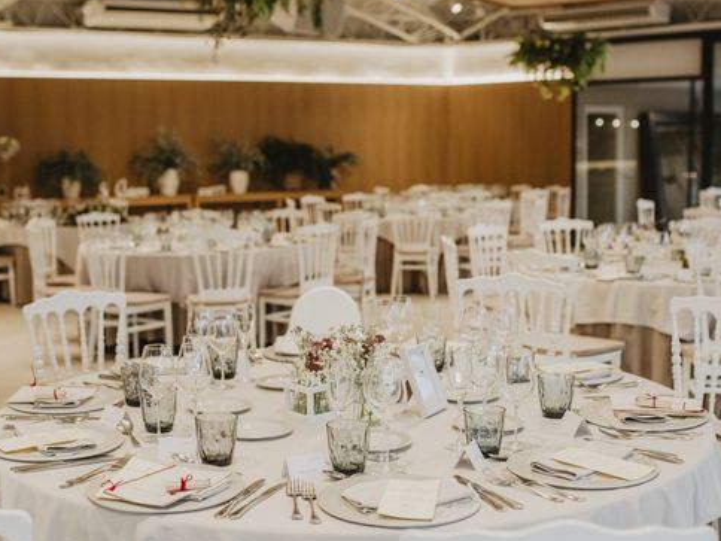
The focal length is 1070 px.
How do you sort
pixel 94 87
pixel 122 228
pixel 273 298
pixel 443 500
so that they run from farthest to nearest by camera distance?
pixel 94 87
pixel 122 228
pixel 273 298
pixel 443 500

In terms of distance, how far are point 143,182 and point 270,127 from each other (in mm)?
2422

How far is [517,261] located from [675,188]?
36.4 feet

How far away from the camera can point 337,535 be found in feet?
7.42

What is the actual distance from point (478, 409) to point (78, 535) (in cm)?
108

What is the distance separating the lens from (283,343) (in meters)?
4.15

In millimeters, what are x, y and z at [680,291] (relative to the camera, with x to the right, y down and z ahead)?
(1823, 120, 6167)

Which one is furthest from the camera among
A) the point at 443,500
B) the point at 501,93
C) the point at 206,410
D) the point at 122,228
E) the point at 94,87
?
the point at 501,93

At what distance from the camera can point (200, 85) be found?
1656 cm

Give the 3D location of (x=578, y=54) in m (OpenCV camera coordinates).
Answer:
(2.68, -2.66, 13.32)

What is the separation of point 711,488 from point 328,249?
5712 mm

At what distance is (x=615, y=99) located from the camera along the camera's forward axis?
17179 millimetres

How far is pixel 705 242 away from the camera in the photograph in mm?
7437

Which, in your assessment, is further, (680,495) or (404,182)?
(404,182)

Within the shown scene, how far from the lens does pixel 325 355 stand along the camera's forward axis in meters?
3.01

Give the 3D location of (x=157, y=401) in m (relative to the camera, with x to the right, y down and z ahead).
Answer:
(-0.57, 0.37, 2.96)

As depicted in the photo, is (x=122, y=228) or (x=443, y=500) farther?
(x=122, y=228)

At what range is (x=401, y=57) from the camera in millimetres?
18721

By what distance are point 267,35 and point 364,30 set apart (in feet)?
6.30

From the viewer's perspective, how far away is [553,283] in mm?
4881

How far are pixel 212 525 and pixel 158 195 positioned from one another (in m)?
13.5

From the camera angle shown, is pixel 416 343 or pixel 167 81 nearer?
pixel 416 343

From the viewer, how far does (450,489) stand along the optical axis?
2.51m
